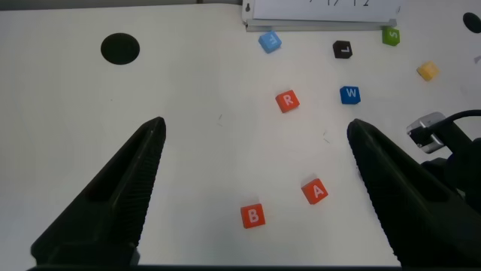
Q: Does moving the block at <251, 211> a short way to the left in the image take it farther from the yellow tile at <428, 71>?
A: yes
Q: In standard image coordinates, is the x value of the green tile at <391, 36> less than half the image width?
A: no
Q: Taking x as the pixel column, increasing rightward, which object would argmin over x return: the block at <251, 211> or the green tile at <391, 36>?
A: the block
